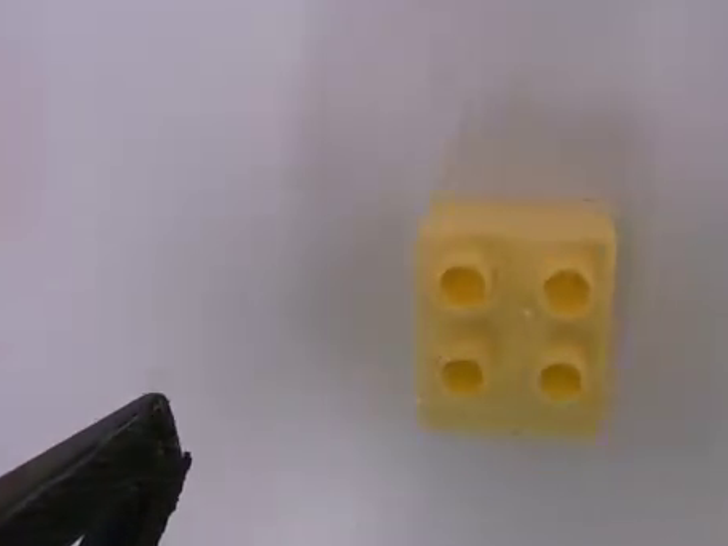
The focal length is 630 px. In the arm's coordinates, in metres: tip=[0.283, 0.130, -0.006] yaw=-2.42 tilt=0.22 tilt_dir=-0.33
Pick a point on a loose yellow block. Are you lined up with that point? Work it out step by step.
Loose yellow block: at (516, 320)
Spot straight below the gripper: (467, 394)
Gap right in the image ≈ 0.008 m
Gap up in the image ≈ 0.013 m
Image right, in the arm's axes = (cos(yaw), sin(yaw)) = (cos(-2.42), sin(-2.42)) = (-0.751, -0.661)
Image up, in the arm's axes = (-sin(yaw), cos(yaw)) = (0.661, -0.751)
Move = gap right × image right + gap up × image up = 0.008 × (-0.751, -0.661) + 0.013 × (0.661, -0.751) = (0.003, -0.015) m
New position = tip + move = (0.283, 0.130) + (0.003, -0.015) = (0.286, 0.115) m
Distance to move = √(0.003² + (-0.015)²) = 0.015 m
Lined up (within 0.02 m)? 0.015 < 0.02, so yes
